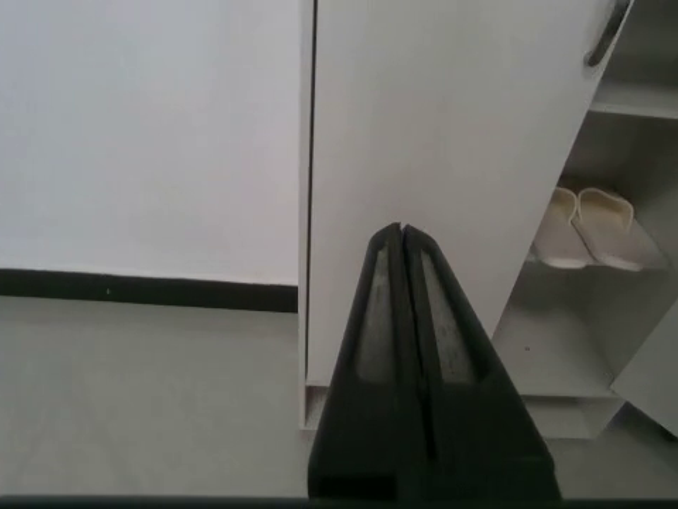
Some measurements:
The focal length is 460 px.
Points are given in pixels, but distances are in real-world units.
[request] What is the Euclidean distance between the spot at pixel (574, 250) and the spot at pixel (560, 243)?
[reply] I get 0.018 m.
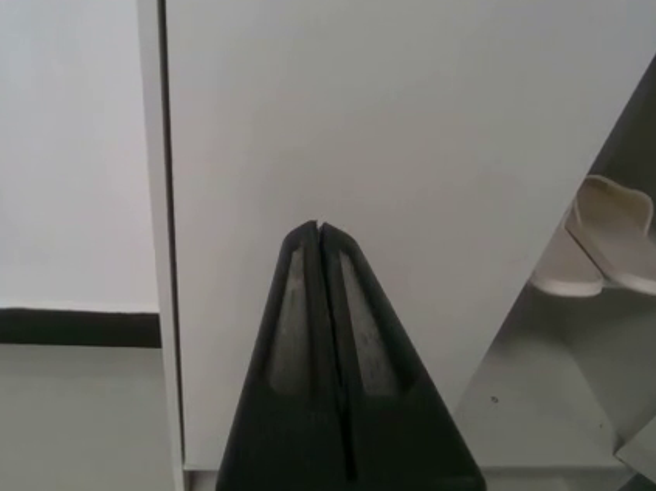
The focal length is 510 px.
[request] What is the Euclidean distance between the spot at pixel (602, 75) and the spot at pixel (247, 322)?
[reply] I get 0.217 m.
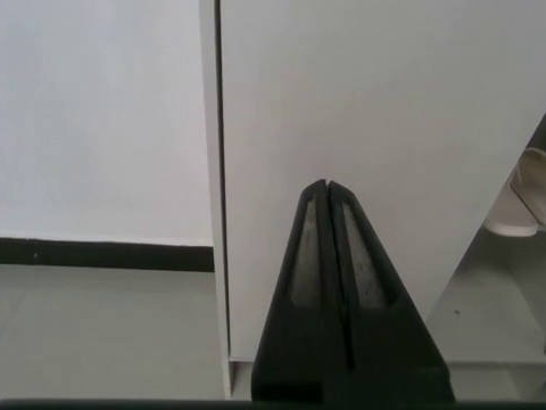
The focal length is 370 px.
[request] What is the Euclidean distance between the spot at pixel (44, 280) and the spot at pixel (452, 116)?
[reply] I get 0.688 m.
